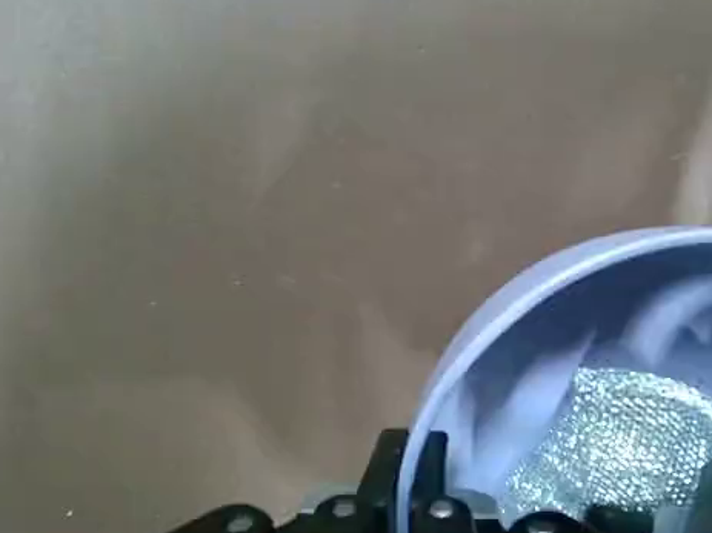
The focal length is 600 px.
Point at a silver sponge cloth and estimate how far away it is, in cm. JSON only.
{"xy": [628, 436], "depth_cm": 17.2}
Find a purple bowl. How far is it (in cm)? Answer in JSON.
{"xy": [674, 278], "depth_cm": 15.2}
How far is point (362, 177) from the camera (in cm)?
17.0
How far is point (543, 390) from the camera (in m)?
0.167
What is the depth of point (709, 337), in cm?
16.2
